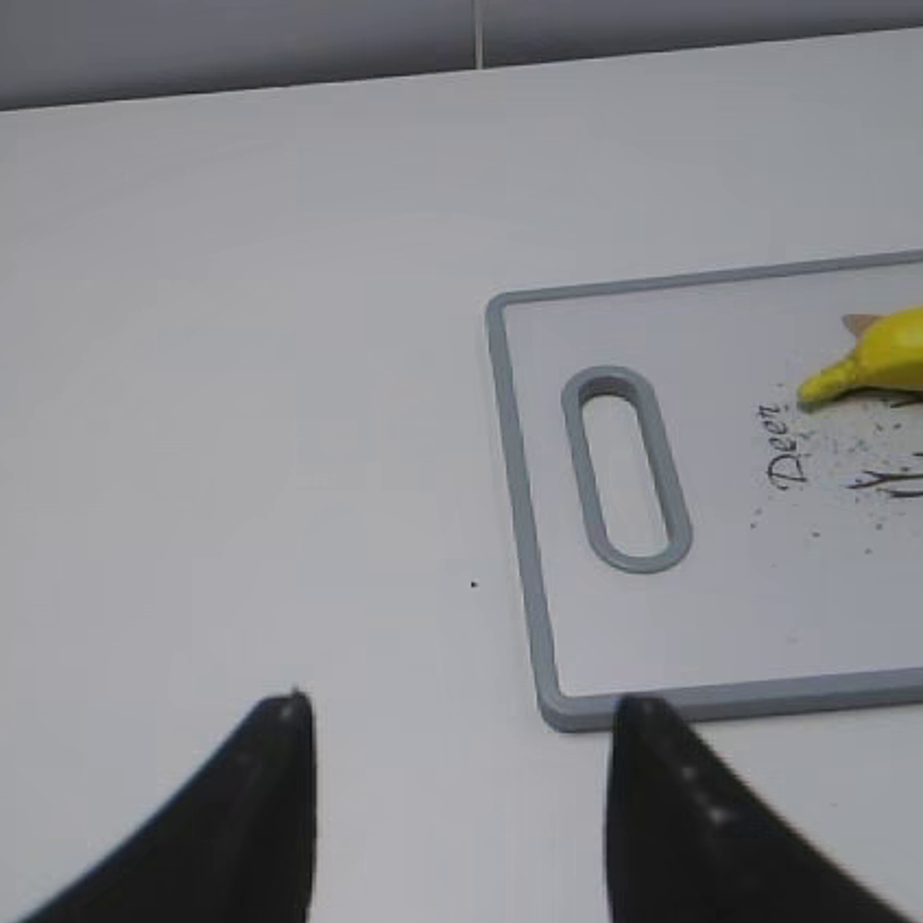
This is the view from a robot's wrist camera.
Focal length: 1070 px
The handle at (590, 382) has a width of 4 cm.
